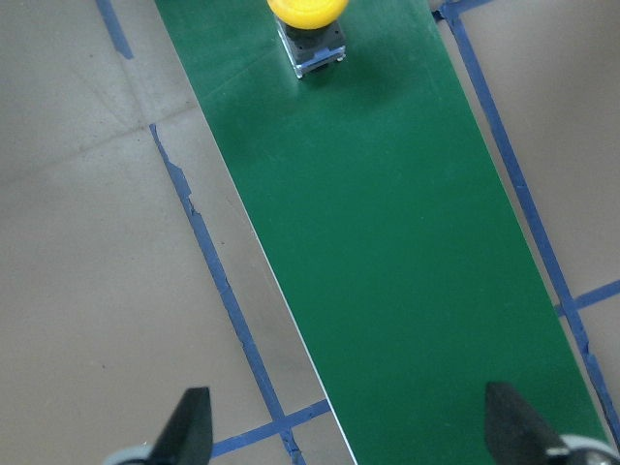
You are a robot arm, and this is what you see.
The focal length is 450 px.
Please tell me the depth of the spot at <40, 111> as seen from the camera.
Approximately 13.5in

the depth at the spot at <98, 194>?
Approximately 13.6in

how far the spot at <40, 111> from the spot at <551, 283>
Approximately 16.3in

How much distance separates the camera from the spot at <551, 283>?
Approximately 13.6in

Compute the depth of the spot at <329, 111> in camera coordinates.
Approximately 10.7in

How far is the spot at <533, 272> from the spot at <98, 194>?
Approximately 12.3in

Depth difference? the spot at <5, 103> vs. the spot at <533, 272>.
Approximately 2.7in

